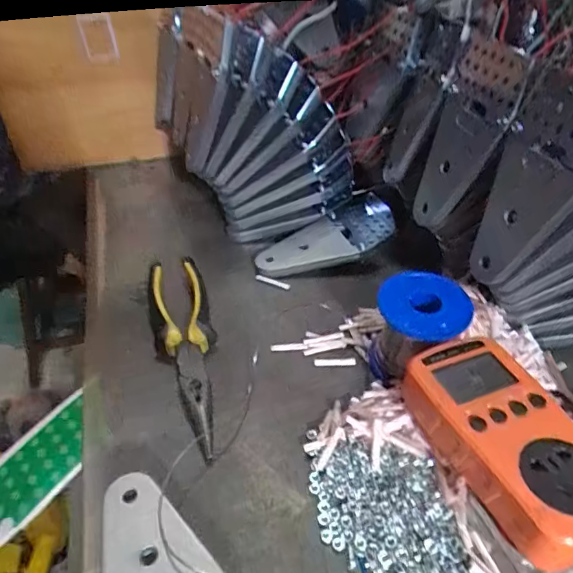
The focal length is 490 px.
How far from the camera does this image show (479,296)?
384mm

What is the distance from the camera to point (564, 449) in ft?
0.813

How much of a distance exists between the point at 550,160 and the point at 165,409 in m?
0.292

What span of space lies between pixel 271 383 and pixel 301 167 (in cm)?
20.4

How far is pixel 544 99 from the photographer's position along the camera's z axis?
0.948ft

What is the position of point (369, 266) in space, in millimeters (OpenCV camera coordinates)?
(77, -19, 452)

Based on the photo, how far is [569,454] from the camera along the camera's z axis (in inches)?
9.66

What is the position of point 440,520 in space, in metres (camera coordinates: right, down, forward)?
(0.085, 0.130, 0.272)

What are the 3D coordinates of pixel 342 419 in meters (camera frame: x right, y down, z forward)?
(0.038, 0.090, 0.333)

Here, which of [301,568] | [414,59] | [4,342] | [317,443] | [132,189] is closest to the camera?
[301,568]

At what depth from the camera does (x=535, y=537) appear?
0.222 metres

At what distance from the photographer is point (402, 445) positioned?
0.304 meters

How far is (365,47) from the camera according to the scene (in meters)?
0.410

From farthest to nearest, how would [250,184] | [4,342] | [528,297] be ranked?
[4,342], [250,184], [528,297]

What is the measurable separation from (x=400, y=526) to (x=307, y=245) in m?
0.257

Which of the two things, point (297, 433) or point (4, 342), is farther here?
point (4, 342)

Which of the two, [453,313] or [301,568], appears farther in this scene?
[453,313]

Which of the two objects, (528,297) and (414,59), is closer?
(528,297)

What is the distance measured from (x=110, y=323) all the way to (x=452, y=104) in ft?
1.103

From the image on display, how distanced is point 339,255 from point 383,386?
5.72 inches

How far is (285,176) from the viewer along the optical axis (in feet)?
1.498

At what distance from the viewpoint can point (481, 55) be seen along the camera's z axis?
1.068 feet
